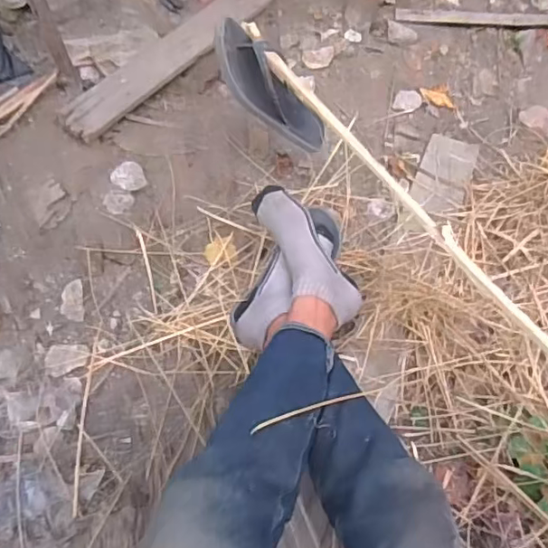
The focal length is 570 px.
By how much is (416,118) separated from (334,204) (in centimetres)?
31.1

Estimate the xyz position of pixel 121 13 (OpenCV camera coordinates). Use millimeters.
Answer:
(-318, -557, 1276)

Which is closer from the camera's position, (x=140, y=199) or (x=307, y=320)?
(x=307, y=320)

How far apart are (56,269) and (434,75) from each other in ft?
2.945

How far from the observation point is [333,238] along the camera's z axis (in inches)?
39.86

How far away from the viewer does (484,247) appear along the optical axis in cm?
99.2

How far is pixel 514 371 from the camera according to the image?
33.35 inches

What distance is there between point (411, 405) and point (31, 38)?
1.085 meters

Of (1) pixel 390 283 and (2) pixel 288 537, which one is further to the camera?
(1) pixel 390 283

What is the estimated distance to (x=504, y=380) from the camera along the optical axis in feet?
2.784

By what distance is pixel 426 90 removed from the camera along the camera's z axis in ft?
4.071

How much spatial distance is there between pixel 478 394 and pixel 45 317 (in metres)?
0.731

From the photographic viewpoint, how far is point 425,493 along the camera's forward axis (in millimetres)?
588

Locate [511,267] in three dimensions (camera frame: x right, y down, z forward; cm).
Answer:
(42.8, -1.1, 97.5)

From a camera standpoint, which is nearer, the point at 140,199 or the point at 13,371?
the point at 13,371

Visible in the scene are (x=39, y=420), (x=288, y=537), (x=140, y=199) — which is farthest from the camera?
(x=140, y=199)

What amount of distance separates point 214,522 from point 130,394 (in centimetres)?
45.4

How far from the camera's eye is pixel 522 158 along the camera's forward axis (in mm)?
1137

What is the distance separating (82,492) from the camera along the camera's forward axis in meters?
0.834

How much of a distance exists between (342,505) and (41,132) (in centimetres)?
93.0

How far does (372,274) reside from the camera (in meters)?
0.996

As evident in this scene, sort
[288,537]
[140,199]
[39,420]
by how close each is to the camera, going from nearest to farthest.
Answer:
[288,537] → [39,420] → [140,199]

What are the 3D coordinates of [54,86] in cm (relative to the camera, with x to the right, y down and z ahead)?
(-43.6, -37.8, 121.4)
